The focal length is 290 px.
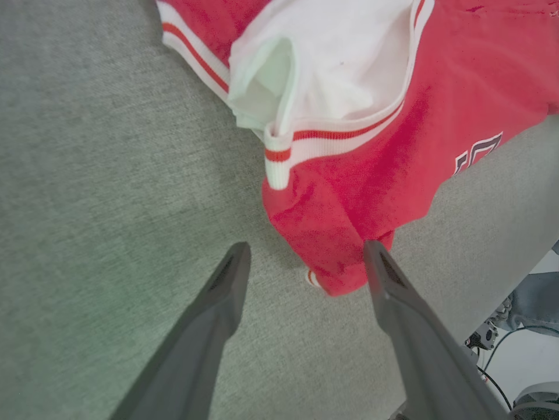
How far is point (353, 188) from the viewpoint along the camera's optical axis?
0.504 feet

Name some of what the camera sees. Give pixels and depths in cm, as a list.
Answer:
- garment (464, 88): 19.6 cm

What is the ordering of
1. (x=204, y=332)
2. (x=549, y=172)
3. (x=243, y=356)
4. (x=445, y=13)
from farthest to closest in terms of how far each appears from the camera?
(x=549, y=172), (x=445, y=13), (x=243, y=356), (x=204, y=332)

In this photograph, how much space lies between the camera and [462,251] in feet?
0.765

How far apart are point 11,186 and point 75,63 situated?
2.29 inches

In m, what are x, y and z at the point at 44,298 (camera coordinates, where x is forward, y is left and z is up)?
(0.124, 0.098, -0.037)

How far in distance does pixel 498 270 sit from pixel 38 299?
354 millimetres

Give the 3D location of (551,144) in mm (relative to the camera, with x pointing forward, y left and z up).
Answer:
(305, -333, 82)

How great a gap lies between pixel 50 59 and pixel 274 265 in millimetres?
137

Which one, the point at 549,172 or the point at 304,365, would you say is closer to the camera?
the point at 304,365

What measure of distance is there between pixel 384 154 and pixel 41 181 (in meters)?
0.165

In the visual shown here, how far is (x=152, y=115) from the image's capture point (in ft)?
0.460

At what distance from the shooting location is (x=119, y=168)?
0.443 feet

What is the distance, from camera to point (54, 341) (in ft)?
0.410

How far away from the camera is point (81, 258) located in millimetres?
129

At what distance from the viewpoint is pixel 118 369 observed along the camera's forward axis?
13.4 cm

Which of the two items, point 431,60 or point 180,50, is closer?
point 180,50

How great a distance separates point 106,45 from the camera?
13.5cm
